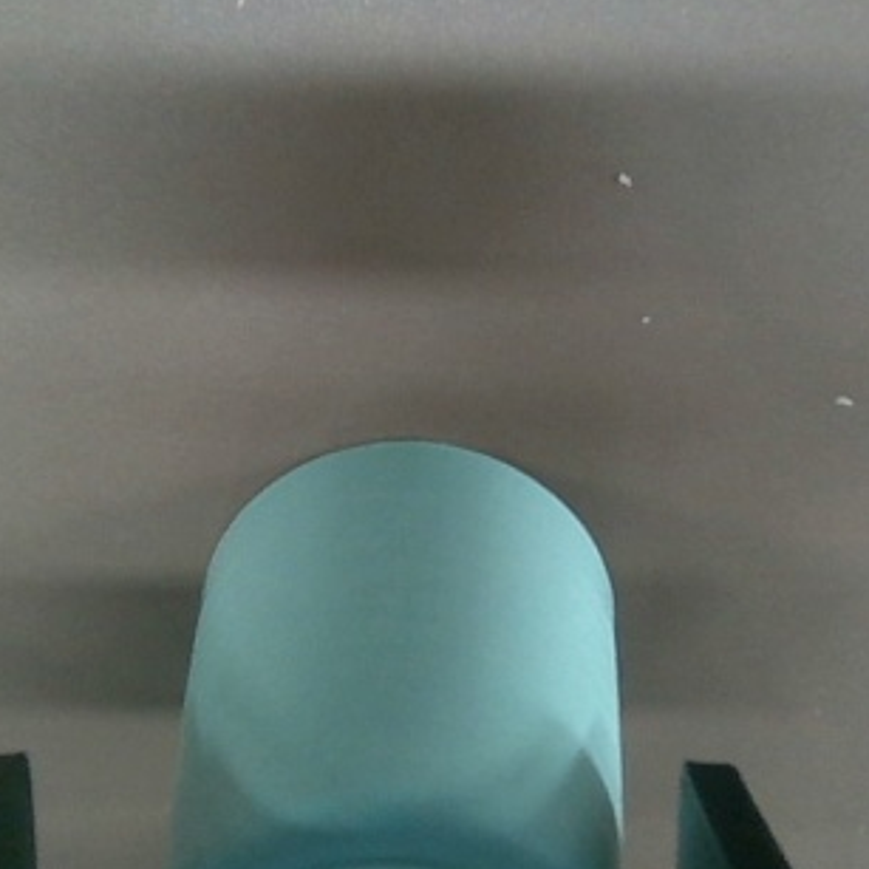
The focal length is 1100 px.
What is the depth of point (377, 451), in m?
0.190
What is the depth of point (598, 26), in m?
0.166
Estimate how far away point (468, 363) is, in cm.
18.5
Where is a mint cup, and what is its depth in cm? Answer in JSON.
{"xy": [397, 850], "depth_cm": 11.7}
